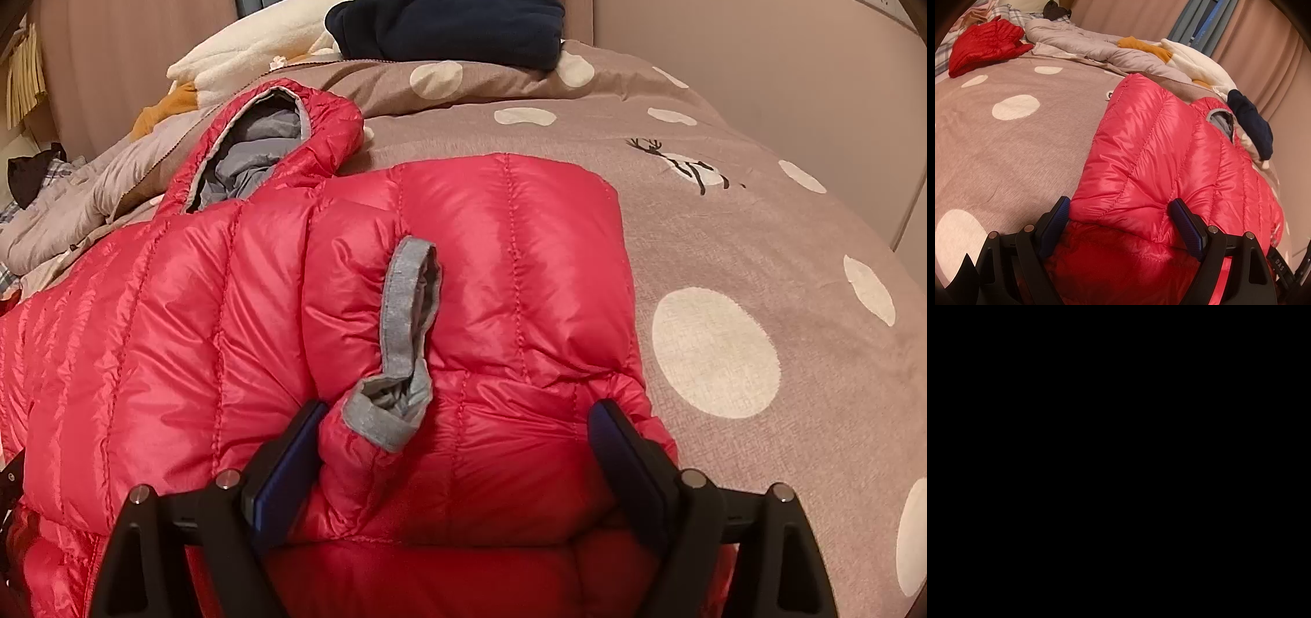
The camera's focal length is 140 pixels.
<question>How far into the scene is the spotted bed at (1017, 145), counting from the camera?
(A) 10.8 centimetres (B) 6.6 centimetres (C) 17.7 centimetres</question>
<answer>A</answer>
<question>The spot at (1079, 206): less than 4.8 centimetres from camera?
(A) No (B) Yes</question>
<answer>A</answer>
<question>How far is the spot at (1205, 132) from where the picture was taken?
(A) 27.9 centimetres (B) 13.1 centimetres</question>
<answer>B</answer>
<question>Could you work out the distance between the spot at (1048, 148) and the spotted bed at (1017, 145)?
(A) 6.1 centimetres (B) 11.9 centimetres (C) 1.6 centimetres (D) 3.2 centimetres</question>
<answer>D</answer>
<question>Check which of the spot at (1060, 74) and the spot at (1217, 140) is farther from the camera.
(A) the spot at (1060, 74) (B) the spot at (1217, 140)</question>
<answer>A</answer>
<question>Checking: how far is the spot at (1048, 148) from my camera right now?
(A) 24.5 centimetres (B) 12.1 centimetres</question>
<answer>B</answer>
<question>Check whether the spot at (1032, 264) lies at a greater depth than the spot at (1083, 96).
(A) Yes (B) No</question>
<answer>B</answer>
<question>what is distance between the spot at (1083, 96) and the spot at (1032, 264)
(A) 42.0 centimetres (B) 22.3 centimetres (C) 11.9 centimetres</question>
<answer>B</answer>
